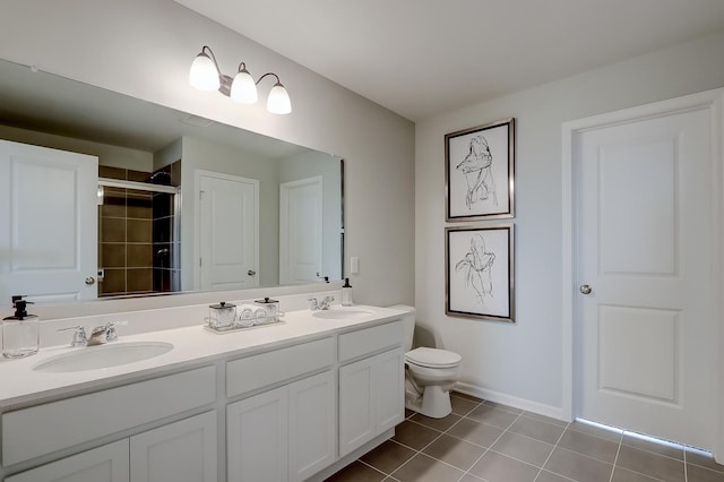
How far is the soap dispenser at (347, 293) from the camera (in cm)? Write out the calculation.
Edge pixels: (346, 277), (346, 306)
True size ≈ 20.2 cm
Size in pixels = 306 - 277 = 29 px
Focal length ≈ 360 px
Distance = focal length × true size / size in pixels = 360 × 20.2 / 29 = 250.8 cm
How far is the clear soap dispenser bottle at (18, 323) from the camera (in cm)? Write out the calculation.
Edge pixels: (19, 296), (18, 358)
True size ≈ 21.9 cm
Size in pixels = √((19 - 18)² + (358 - 296)²) = 62 px
Distance = focal length × true size / size in pixels = 360 × 21.9 / 62 = 127.2 cm
